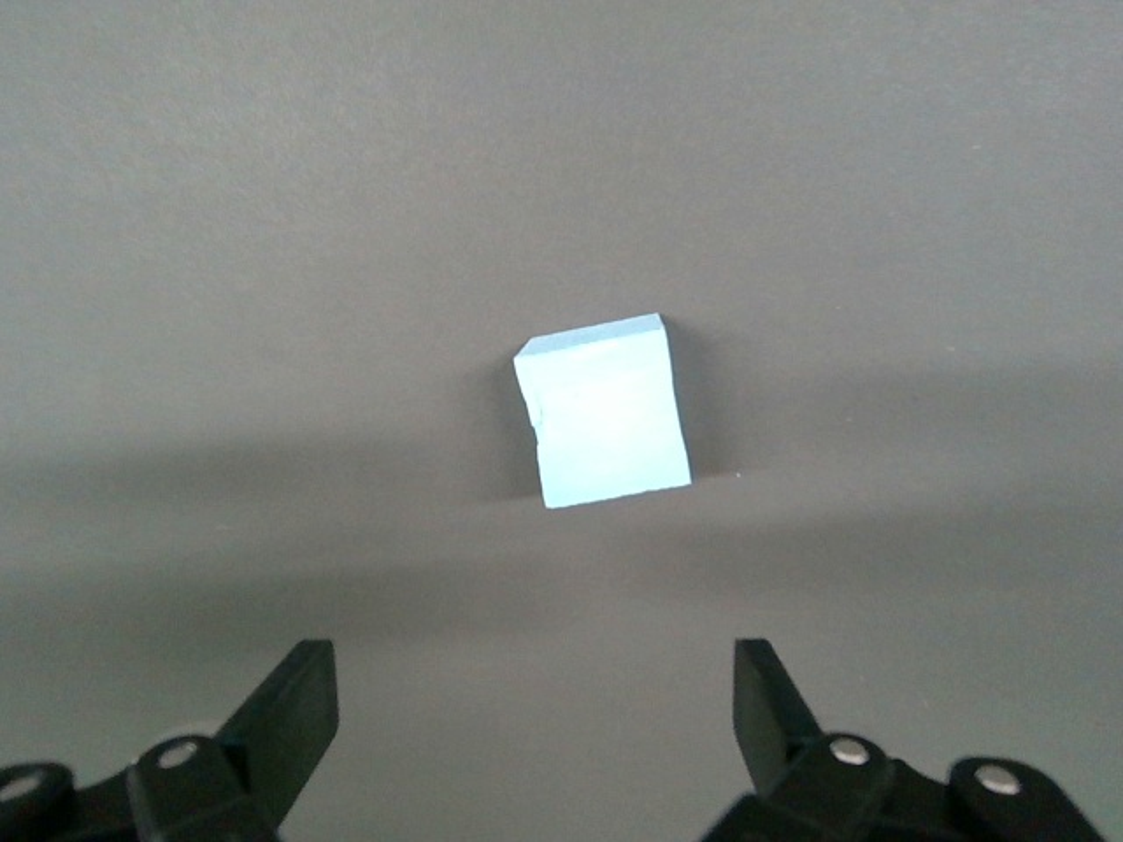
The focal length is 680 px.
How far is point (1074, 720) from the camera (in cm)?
34.8
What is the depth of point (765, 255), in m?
0.295
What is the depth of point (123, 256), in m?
0.306
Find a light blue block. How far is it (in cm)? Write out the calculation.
Pixel: (599, 385)
Opposite edges: (533, 426), (675, 398)
Size in the image = √((675 - 533)² + (426 - 398)²) = 145 px
Actual size ≈ 5.5 cm
Distance from the camera = focal length × actual size / size in the image = 680 × 5.5 / 145 = 25.8 cm
